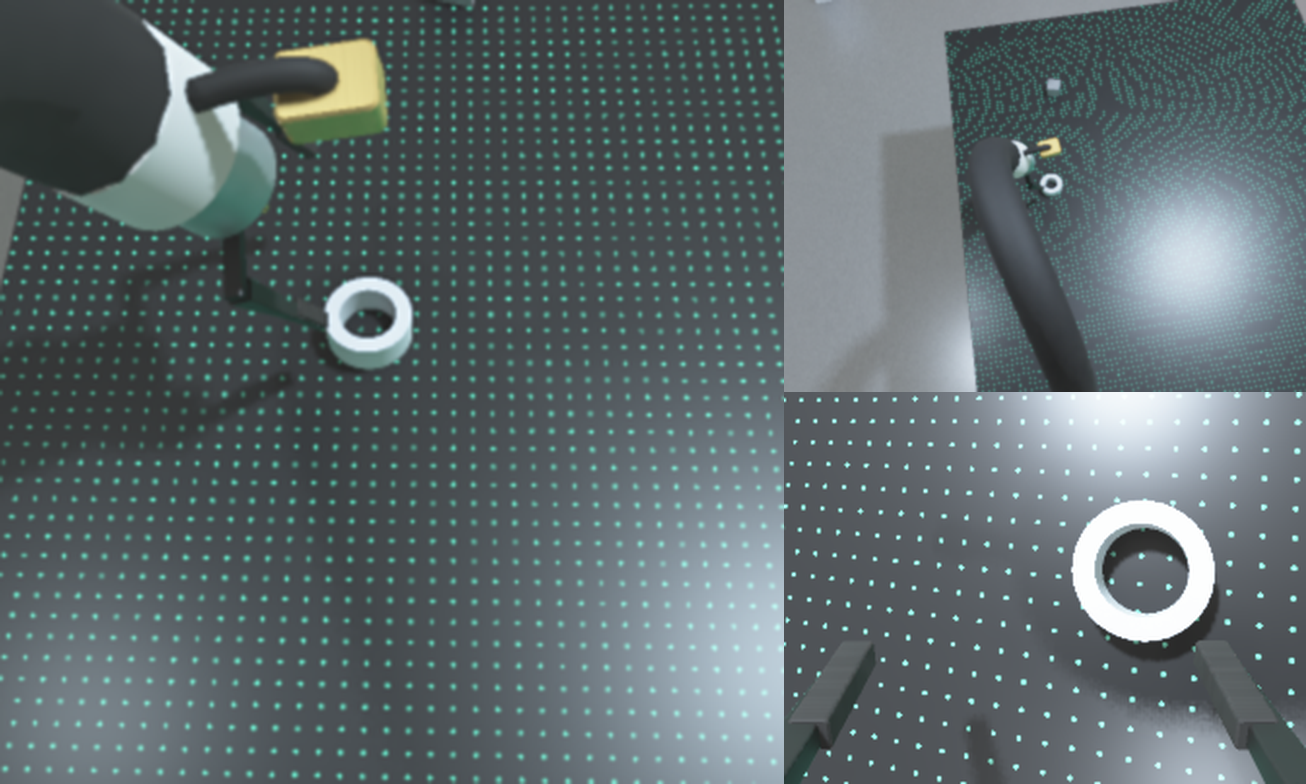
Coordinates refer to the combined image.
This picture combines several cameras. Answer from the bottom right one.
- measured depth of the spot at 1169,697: 19.2 centimeters
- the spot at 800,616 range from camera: 23.3 centimeters
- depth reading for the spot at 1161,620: 17.3 centimeters
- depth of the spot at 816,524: 23.0 centimeters
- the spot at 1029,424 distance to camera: 20.3 centimeters
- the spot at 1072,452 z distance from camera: 19.8 centimeters
